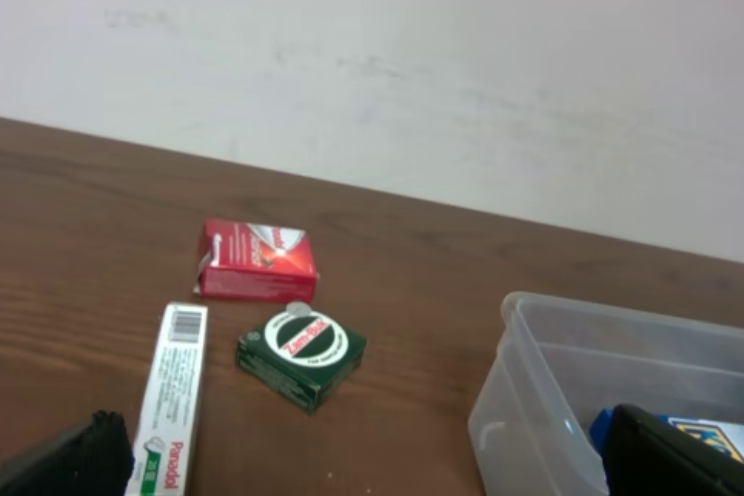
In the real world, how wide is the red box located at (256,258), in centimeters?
9 cm
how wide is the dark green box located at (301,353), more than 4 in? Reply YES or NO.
NO
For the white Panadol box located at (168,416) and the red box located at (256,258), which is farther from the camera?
The red box
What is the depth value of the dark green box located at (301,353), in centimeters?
32 cm
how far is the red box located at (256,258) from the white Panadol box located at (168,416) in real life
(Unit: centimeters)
17 cm
